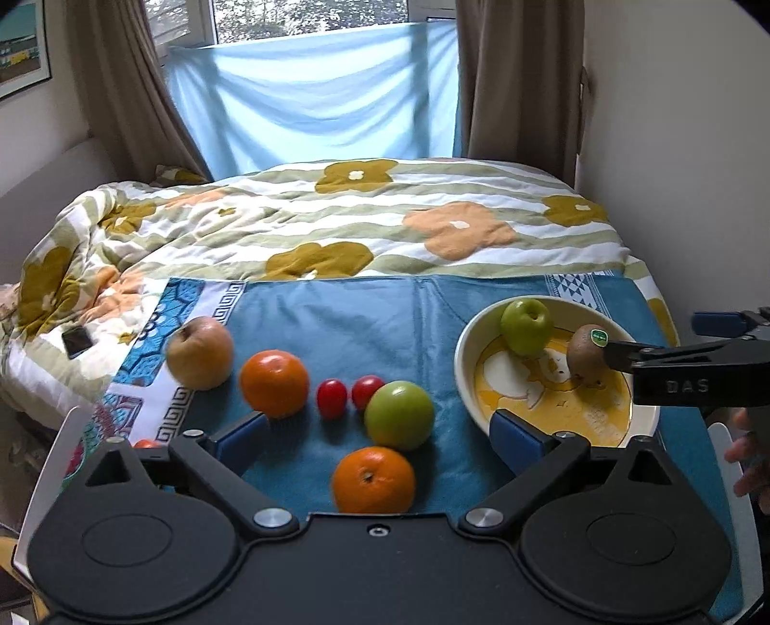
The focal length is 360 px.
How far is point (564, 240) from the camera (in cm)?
82.7
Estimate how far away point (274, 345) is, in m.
0.38
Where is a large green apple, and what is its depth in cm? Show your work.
Location: (399, 413)
Edges: (367, 407), (433, 423)
Apparent span = √((433 − 367)² + (423 − 407)²) = 68 px
Real span ≈ 5.2 cm
Distance = focal length × real span / apparent span = 360 × 5.2 / 68 = 27.5 cm
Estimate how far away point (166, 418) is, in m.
0.31
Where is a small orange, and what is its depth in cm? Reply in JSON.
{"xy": [373, 480], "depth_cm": 22.4}
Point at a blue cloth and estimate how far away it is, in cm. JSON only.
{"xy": [373, 92], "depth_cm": 131.0}
